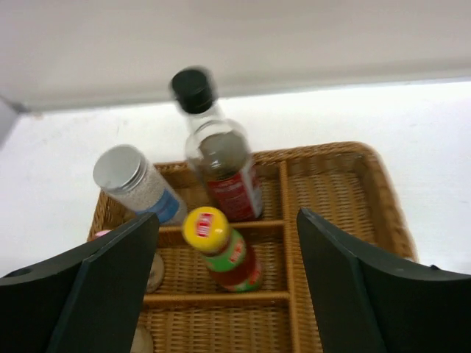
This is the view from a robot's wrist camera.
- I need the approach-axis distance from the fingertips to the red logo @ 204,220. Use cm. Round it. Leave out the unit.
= 4
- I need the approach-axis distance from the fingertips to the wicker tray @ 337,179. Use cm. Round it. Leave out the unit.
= 19
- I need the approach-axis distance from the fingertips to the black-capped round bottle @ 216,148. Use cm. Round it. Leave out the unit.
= 11
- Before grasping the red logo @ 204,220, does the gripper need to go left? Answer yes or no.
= Yes
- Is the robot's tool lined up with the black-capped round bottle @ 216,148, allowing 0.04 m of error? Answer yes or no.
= No
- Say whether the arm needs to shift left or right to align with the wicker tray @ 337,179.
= right
